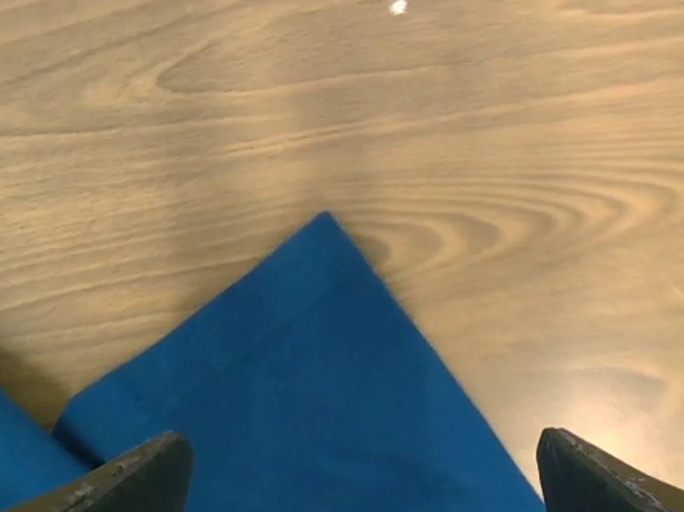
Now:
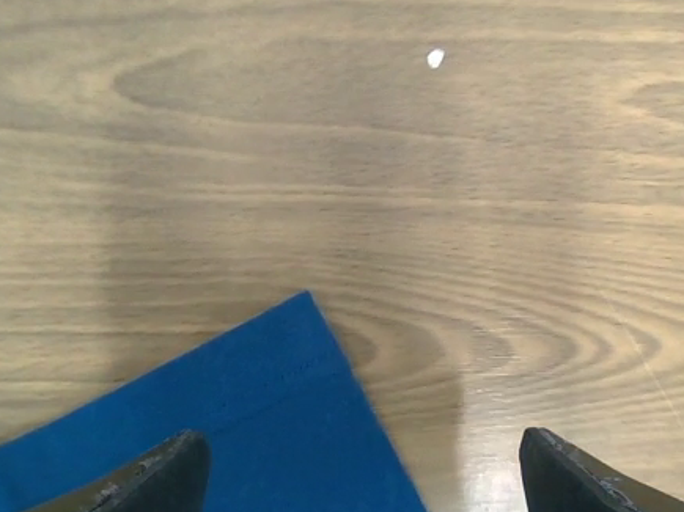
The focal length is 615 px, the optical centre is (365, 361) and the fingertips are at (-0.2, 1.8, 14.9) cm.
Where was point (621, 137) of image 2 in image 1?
[565, 37]
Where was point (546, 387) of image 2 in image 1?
[535, 257]
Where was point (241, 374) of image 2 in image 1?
[286, 286]
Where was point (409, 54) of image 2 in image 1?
[377, 7]
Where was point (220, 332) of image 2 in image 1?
[263, 257]
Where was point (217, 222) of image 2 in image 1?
[251, 171]
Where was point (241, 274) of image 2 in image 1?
[276, 208]
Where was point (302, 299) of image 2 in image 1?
[323, 219]
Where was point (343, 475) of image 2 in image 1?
[379, 352]
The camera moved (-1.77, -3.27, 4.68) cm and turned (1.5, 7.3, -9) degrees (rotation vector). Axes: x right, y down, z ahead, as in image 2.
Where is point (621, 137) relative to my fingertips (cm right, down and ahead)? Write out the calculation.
In image 1: (565, 37)
Lens distortion: small
With the camera's turn undone = (565, 37) rotated by (-1.5, -7.3, 9) degrees = (524, 96)
Disparity in x = 524 - 621 = -97 px
Pixels from centre = 524 - 365 = 159 px
Depth = (focal length * move right - pixels from centre * move ahead) / disparity = (615 * (-1.77) - 159 * 4.68) / (-97) = (-1088.55 - 744.12) / (-97) = -1832.67 / (-97) = 18.9 cm
Right of the camera = (x - centre x) * depth / focal length = (621 - 365) * 18.9 / 615 = 7.9 cm
Down from the camera = (y - centre y) * depth / focal length = (137 - 361) * 18.9 / 615 = -6.9 cm
From the fingertips = (right, down, depth) - fingertips = (7.9, -6.9, 18.9) - (-0.2, 1.8, 14.9) = (8.1, -8.7, 4.0) cm
Is that point where the fingertips would close? no
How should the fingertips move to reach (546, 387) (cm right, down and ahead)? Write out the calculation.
In image 1: (535, 257)
Lens distortion: small
With the camera's turn undone = (535, 257) rotated by (-1.5, -7.3, 9) degrees = (465, 297)
Disparity in y = 297 - 387 = -90 px
Pixels from centre = 297 - 361 = -64 px
Depth = (focal length * move down - pixels from centre * move ahead) / disparity = (615 * (-3.27) - (-64) * 4.68) / (-90) = (-2011.05 - (-299.52)) / (-90) = -1711.53 / (-90) = 19.0 cm
Right of the camera = (x - centre x) * depth / focal length = (546 - 365) * 19.0 / 615 = 5.6 cm
Down from the camera = (y - centre y) * depth / focal length = (387 - 361) * 19.0 / 615 = 0.8 cm
From the fingertips = (right, down, depth) - fingertips = (5.6, 0.8, 19.0) - (-0.2, 1.8, 14.9) = (5.8, -1.0, 4.1) cm
Is that point where the fingertips would close? no
